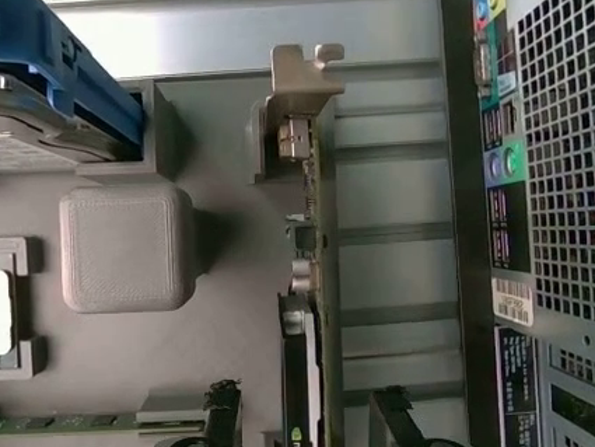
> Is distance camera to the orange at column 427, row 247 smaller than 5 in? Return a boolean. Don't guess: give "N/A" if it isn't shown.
N/A
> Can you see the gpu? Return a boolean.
true
